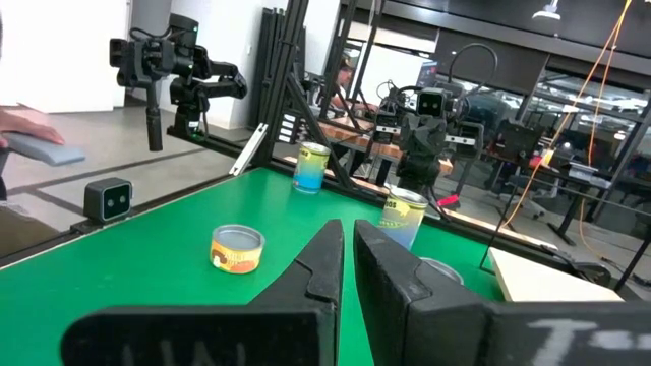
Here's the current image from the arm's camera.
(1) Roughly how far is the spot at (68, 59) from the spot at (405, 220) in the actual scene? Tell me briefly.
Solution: 3928 millimetres or so.
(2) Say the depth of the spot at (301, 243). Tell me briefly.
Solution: Around 504 millimetres.
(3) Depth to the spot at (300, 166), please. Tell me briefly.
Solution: Roughly 722 millimetres from the viewpoint.
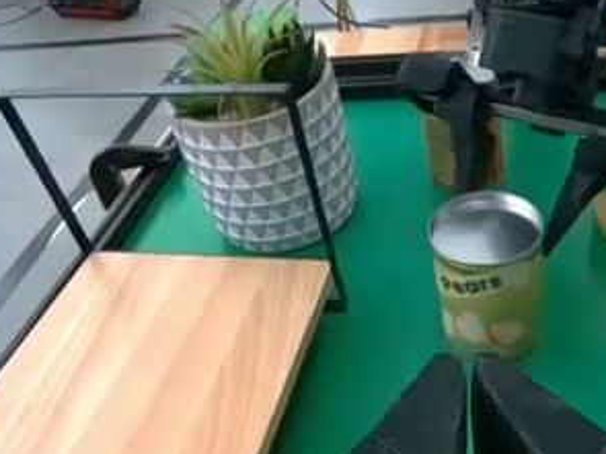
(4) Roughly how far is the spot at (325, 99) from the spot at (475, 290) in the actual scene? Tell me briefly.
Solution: 208 millimetres or so.
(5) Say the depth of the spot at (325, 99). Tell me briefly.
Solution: Around 516 millimetres.
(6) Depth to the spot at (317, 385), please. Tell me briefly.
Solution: Roughly 446 millimetres from the viewpoint.
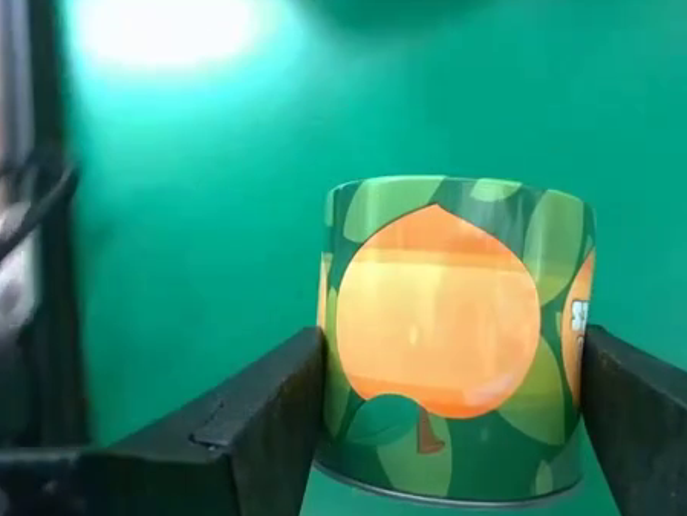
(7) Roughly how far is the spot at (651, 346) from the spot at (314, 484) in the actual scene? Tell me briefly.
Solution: 119 millimetres or so.
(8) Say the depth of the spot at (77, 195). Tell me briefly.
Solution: Around 244 millimetres.
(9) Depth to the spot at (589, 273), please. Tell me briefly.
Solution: Roughly 93 millimetres from the viewpoint.
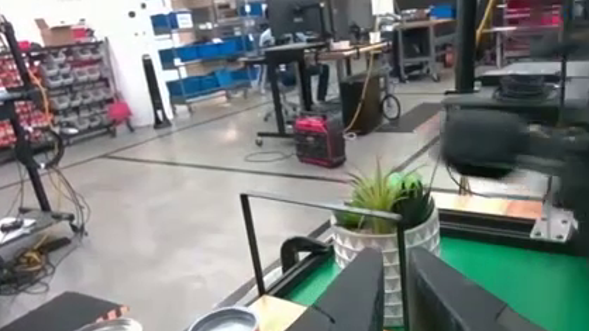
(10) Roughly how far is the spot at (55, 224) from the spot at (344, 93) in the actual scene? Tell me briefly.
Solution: 2864 millimetres or so.
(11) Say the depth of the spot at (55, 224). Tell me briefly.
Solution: Around 3320 millimetres.
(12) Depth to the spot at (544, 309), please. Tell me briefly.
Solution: Roughly 510 millimetres from the viewpoint.
